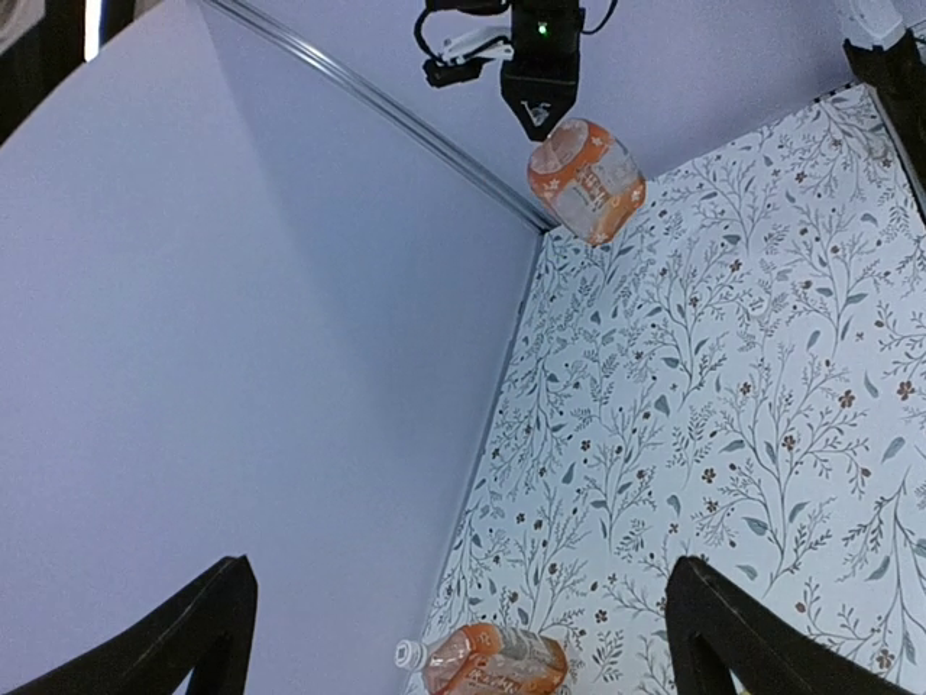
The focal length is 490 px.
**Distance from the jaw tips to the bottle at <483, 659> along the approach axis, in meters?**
0.183 m

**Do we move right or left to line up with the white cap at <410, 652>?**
left

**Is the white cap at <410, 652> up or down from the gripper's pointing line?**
down

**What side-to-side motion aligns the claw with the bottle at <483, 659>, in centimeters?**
2.4 cm right

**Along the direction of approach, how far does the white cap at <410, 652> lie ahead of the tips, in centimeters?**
17.8 cm

